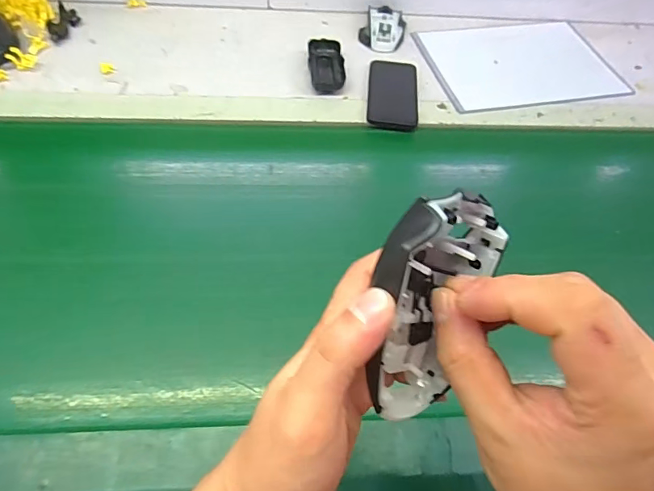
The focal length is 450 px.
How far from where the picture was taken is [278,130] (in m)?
0.664

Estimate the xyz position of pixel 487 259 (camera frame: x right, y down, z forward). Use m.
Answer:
(0.081, 0.007, 0.229)

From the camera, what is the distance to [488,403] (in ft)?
0.643

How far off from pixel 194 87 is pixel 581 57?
0.635m

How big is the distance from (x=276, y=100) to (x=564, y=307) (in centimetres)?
57.6

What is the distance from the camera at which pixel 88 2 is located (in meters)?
0.742

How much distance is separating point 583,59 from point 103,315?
1.201m

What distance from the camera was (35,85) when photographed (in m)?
0.632

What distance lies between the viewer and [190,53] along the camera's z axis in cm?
69.8

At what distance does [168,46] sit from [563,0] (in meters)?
0.676

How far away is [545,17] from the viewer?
0.815 metres

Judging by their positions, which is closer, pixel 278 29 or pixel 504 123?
pixel 504 123

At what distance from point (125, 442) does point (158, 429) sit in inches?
1.14

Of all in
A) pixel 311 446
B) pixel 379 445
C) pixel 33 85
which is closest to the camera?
pixel 311 446

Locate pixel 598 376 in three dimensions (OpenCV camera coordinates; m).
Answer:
(0.095, 0.046, 0.159)

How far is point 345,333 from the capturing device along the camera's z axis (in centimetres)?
18.9

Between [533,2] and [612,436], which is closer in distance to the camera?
[612,436]

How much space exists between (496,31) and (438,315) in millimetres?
750

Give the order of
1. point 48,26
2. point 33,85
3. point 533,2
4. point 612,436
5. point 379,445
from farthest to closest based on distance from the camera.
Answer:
point 533,2
point 48,26
point 33,85
point 379,445
point 612,436

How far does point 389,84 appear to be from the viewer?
679mm

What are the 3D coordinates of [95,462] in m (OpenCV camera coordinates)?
(-0.201, 0.188, 0.393)

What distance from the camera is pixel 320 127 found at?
650 millimetres
